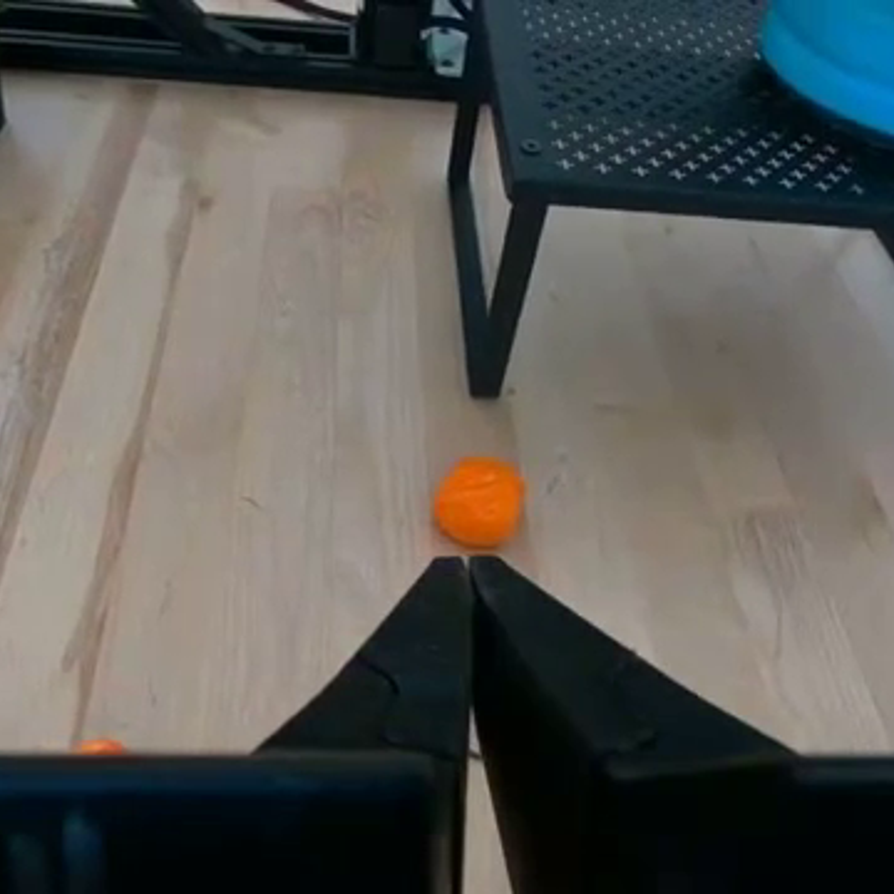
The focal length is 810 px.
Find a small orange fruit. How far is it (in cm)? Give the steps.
Position in the image: (475, 497)
Opposite edges: (435, 502), (520, 502)
Span in pixels = 520 − 435 = 85 px
Physical span ≈ 3.8 cm
Distance from the camera = focal length × physical span ÷ span in pixels = 810 × 3.8 ÷ 85 = 36.2 cm
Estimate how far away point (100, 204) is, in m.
0.504
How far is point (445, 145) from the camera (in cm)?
58.4
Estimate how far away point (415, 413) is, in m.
0.421
